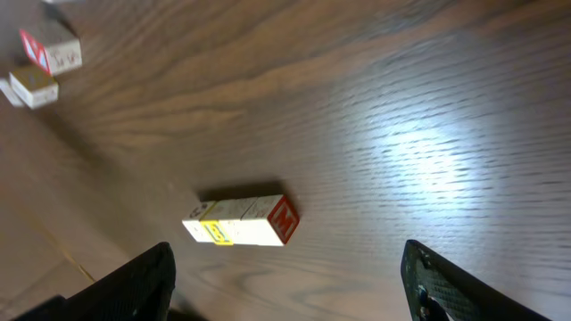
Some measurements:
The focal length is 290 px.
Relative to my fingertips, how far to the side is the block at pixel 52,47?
left by 19.7 centimeters
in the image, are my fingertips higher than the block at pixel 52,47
no
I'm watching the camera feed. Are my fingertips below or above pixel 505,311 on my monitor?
above
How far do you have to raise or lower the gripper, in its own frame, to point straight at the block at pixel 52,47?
up by 5.6 centimeters
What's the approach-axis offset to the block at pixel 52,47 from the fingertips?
18.8 centimeters
